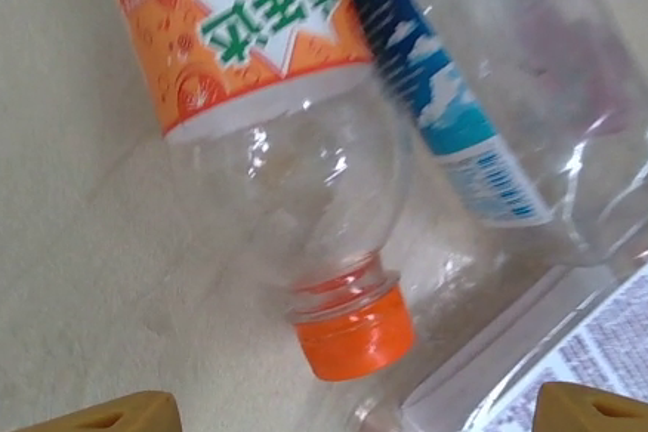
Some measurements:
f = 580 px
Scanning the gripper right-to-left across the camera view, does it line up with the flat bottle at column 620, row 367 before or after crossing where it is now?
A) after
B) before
B)
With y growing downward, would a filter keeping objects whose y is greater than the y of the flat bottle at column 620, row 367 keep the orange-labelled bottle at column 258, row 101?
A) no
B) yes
A)
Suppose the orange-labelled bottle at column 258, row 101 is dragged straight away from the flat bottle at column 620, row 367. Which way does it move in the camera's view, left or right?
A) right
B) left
B)
